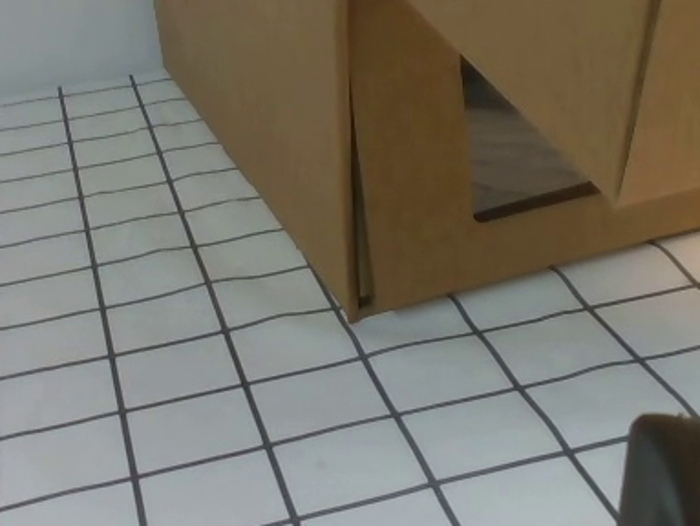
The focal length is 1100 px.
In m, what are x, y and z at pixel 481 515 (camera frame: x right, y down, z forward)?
(0.042, 0.081, 0.357)

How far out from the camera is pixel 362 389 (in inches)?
16.44

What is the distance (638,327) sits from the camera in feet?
1.45

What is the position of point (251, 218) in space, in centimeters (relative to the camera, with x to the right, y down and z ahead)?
(-4.9, -2.2, 54.6)

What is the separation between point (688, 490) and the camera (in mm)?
99

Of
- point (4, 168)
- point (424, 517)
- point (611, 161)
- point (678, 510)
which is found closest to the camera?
point (678, 510)

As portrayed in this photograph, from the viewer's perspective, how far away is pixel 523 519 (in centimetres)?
35.5

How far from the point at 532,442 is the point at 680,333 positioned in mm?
90

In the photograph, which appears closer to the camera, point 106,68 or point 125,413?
point 125,413

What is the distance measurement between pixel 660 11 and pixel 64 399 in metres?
0.30

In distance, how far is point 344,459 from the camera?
15.10 inches

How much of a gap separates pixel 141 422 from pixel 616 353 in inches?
7.15

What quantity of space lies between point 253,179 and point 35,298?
0.13 m

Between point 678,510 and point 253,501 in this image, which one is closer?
point 678,510

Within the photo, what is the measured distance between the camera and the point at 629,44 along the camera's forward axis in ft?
0.67

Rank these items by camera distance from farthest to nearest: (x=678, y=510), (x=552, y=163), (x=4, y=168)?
(x=4, y=168) → (x=552, y=163) → (x=678, y=510)

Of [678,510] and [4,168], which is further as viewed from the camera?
[4,168]

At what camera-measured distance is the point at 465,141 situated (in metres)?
0.43

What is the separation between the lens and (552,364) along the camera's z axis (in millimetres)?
425

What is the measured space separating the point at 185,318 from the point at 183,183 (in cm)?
13.5

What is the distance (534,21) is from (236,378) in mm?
228

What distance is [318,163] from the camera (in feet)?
1.45

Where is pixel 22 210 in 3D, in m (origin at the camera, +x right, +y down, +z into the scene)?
(-0.170, -0.027, 0.568)
